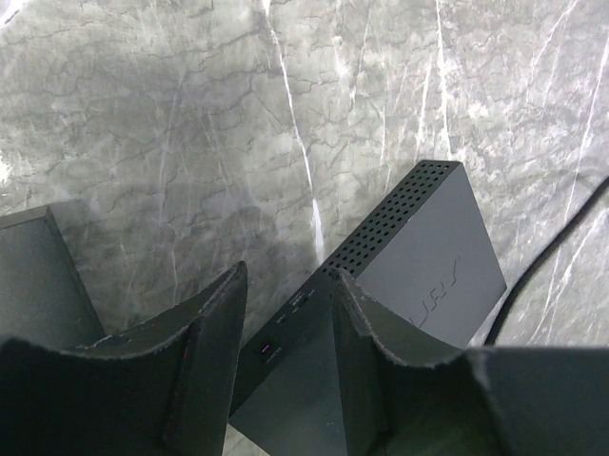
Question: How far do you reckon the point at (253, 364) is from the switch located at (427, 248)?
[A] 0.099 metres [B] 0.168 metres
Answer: A

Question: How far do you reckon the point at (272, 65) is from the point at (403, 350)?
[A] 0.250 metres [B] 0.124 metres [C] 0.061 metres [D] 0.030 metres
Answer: B

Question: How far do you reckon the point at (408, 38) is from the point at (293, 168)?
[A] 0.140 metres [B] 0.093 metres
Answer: B

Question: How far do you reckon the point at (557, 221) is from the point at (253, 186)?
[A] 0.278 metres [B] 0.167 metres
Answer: A

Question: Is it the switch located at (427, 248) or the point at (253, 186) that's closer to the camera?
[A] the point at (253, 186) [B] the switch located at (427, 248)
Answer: A

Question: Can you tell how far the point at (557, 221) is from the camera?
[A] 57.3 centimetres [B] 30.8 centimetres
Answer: B

